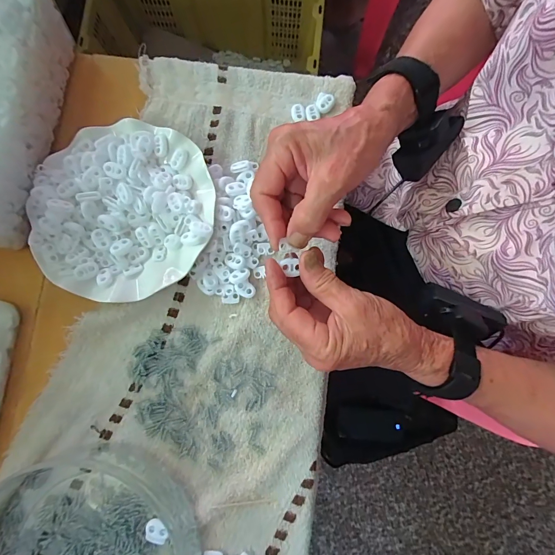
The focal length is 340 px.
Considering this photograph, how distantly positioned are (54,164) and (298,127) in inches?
10.32

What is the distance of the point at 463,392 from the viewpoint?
26.8 cm

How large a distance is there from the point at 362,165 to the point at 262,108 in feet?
0.641

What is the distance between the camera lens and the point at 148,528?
299 mm

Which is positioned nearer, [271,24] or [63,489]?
[63,489]

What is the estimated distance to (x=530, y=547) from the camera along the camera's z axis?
76.8cm

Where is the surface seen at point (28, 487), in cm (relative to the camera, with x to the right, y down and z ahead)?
(-23.5, 19.9, 31.6)

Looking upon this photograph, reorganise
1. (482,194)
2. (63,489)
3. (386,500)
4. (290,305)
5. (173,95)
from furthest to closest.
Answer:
(386,500) → (173,95) → (63,489) → (482,194) → (290,305)

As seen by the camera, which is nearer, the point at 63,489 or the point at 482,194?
the point at 482,194

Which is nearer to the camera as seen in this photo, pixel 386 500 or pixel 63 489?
pixel 63 489

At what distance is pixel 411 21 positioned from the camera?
96.3cm

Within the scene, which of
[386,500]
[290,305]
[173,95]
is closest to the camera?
[290,305]

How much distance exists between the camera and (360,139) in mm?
235

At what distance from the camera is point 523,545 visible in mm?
769

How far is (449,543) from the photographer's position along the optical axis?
0.771 m

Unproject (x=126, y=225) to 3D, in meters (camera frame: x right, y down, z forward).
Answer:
(-0.155, -0.053, 0.343)

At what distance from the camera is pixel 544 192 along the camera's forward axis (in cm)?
26.9

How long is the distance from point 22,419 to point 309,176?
0.355 metres

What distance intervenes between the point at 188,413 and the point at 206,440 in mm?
31

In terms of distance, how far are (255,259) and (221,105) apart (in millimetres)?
182

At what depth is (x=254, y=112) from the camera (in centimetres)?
37.5

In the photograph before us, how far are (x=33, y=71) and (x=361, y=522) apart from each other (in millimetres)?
984

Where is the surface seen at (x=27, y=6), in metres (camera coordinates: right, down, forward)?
(-0.230, -0.250, 0.309)
